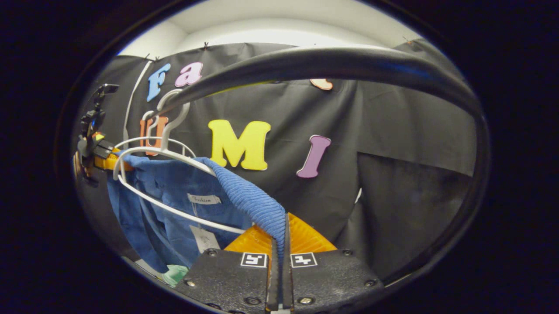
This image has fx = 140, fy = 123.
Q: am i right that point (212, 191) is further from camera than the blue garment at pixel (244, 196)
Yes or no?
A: Yes
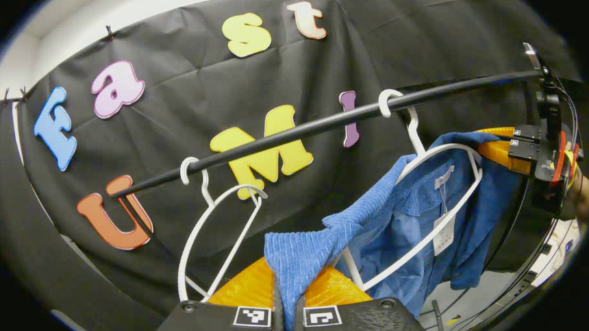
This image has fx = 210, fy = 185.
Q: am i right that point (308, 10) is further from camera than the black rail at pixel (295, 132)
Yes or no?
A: Yes
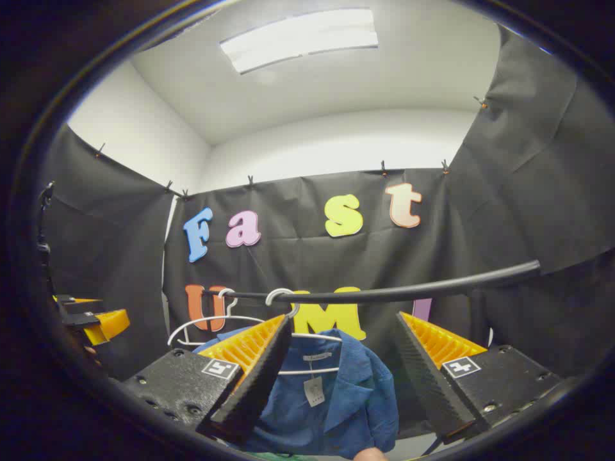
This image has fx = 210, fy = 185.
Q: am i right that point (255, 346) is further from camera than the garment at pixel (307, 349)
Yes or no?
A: No
